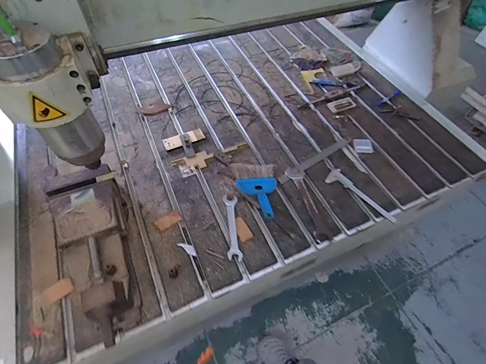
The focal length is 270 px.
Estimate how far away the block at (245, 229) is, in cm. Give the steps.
Edge pixels: (237, 217), (249, 240)
Actual size across the line of sight: about 7.0 cm
Size in the image = sqrt((249 - 237)^2 + (240 - 217)^2) = 26 px
Depth = focal length * actual size / size in the image = 270 * 7.0 / 26 = 72.7 cm
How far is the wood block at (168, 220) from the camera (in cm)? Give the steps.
Edge pixels: (156, 227), (180, 214)
Actual size across the line of sight: about 7.5 cm
Size in the image = sqrt((180 - 156)^2 + (227 - 214)^2) = 27 px
Depth = focal length * actual size / size in the image = 270 * 7.5 / 27 = 75.0 cm
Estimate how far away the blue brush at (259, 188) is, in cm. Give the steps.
Edge pixels: (267, 164), (267, 218)
Actual size across the line of sight: about 15.7 cm
Size in the image = 218 - 164 = 54 px
Depth = focal length * actual size / size in the image = 270 * 15.7 / 54 = 78.5 cm
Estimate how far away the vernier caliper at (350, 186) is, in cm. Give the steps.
Edge pixels: (326, 178), (396, 220)
Actual size across the line of sight: about 24.8 cm
Size in the image = sqrt((396 - 326)^2 + (220 - 178)^2) = 82 px
Depth = focal length * actual size / size in the image = 270 * 24.8 / 82 = 81.7 cm
